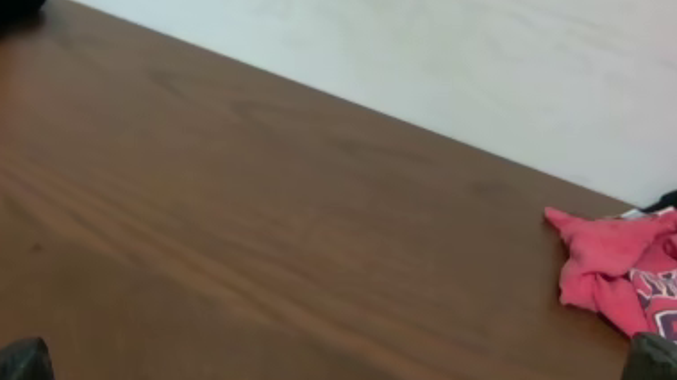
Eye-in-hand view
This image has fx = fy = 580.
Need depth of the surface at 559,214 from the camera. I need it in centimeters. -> 52.3 cm
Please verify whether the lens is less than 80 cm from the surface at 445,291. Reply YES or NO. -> YES
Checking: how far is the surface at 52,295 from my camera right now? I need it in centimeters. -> 31.1 cm
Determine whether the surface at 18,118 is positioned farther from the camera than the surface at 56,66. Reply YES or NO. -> NO
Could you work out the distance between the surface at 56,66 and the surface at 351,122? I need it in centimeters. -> 28.5 cm
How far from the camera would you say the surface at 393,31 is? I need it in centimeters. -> 58.1 cm
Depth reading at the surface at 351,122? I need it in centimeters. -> 59.1 cm
